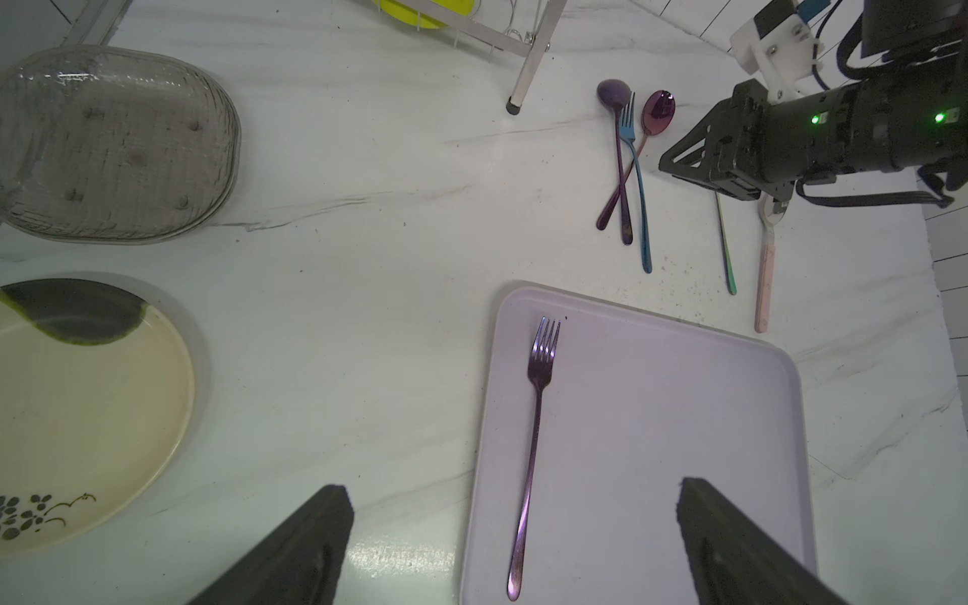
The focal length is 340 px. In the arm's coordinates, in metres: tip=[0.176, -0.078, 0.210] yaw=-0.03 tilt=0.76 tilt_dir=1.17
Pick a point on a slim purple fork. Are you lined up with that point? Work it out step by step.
Slim purple fork: pixel (534, 450)
Where the gripper would land if it went straight down: (414, 423)
Error right in the picture ≈ 0.104 m
Error up in the picture ≈ -0.024 m
Picture right, in the arm's axes = (cos(yaw), sin(yaw)) = (cos(-0.03), sin(-0.03)) = (1.000, -0.030)
Picture up, in the arm's axes = (-sin(yaw), cos(yaw)) = (0.030, 1.000)
Move = error right × picture right + error up × picture up = 0.104 × (1.000, -0.030) + (-0.024) × (0.030, 1.000) = (0.103, -0.027) m
Goal = tip + move = (0.176, -0.078) + (0.103, -0.027) = (0.279, -0.105) m
Length of the move = √(0.103² + (-0.027)²) = 0.106 m
Lined up (within 0.02 m)? 0.106 ≥ 0.02, so no
